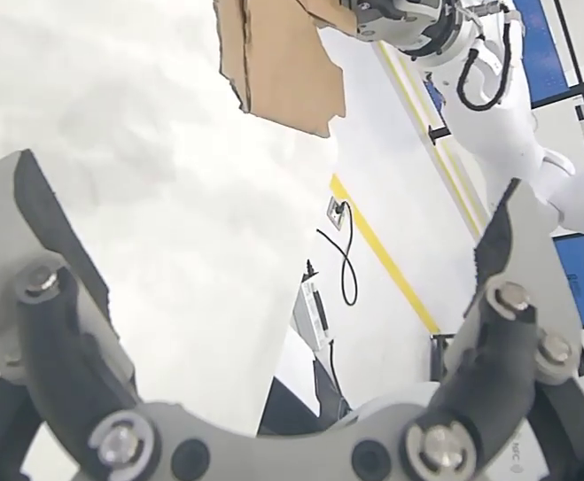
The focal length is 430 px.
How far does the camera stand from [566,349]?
0.280 ft

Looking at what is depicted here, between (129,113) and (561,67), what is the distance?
323.2cm

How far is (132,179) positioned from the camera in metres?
0.403

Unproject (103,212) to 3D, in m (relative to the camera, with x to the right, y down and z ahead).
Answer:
(-0.167, -0.024, 0.373)

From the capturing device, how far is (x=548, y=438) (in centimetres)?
8.1

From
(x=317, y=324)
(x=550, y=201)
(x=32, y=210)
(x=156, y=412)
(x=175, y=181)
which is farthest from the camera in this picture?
(x=317, y=324)

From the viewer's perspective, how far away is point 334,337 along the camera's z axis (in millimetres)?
1675

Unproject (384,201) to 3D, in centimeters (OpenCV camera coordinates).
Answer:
(53.0, -22.3, 245.0)

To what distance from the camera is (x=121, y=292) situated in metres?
0.380

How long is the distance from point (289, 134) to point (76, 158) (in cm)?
36.6

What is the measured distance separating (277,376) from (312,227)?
1.244 ft

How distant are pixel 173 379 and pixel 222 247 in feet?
0.484

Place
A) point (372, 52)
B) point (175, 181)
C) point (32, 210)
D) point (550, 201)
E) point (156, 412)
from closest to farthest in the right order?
point (156, 412) → point (32, 210) → point (175, 181) → point (550, 201) → point (372, 52)

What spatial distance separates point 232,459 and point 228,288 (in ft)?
1.442

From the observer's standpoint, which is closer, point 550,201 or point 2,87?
point 2,87

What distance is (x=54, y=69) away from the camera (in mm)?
345

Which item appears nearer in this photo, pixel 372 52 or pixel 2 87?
pixel 2 87

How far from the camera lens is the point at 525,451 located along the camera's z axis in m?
0.434

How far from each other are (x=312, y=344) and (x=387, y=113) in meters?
1.825

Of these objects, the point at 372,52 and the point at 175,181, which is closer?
the point at 175,181

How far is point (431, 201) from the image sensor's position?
3131 mm

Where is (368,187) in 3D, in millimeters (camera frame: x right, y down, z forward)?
(417, -289, 2319)

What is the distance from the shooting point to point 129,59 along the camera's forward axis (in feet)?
1.358
